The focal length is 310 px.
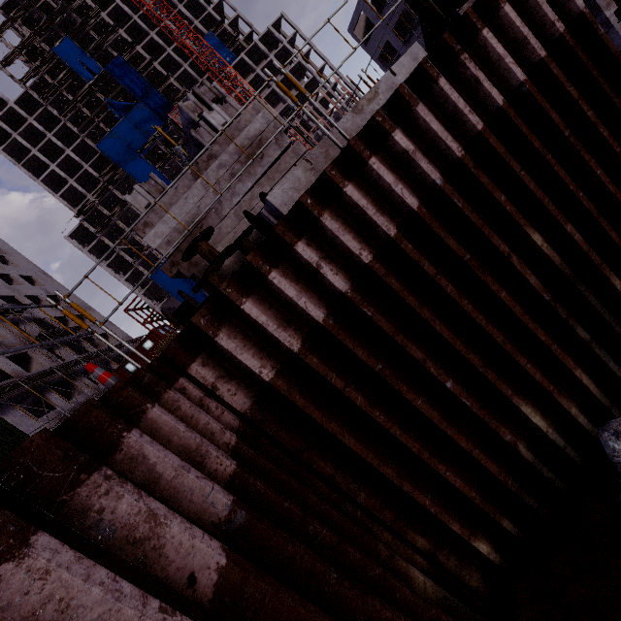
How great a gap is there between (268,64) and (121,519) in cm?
7965

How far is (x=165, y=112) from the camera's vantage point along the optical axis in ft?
198

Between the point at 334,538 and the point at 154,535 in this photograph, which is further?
the point at 334,538

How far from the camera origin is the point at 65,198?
6128 centimetres

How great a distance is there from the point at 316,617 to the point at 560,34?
7.40 meters

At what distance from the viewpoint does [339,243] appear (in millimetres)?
4070

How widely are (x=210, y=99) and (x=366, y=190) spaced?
478 cm

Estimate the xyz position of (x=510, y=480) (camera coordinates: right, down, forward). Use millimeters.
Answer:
(3017, 2564, 4676)

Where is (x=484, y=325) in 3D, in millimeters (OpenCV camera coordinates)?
(2513, 217, 4480)

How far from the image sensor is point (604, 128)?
472cm

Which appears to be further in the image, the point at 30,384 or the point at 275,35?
the point at 275,35

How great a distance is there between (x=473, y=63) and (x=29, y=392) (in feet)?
110

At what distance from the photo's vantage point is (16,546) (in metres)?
1.13

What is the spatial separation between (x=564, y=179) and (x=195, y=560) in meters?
6.24

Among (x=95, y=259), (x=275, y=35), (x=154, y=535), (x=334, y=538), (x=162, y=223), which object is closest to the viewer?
(x=154, y=535)

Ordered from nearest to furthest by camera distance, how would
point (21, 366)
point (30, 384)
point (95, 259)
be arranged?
point (30, 384) → point (21, 366) → point (95, 259)

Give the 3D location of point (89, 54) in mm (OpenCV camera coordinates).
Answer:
(-41568, -48145, 58469)

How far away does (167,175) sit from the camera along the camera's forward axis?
61156mm

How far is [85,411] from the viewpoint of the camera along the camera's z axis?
2029mm

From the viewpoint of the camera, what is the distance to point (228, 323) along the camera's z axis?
12.9 feet

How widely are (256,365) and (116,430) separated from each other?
75.9 inches

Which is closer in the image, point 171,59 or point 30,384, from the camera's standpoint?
point 30,384

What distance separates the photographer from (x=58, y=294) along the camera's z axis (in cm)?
370
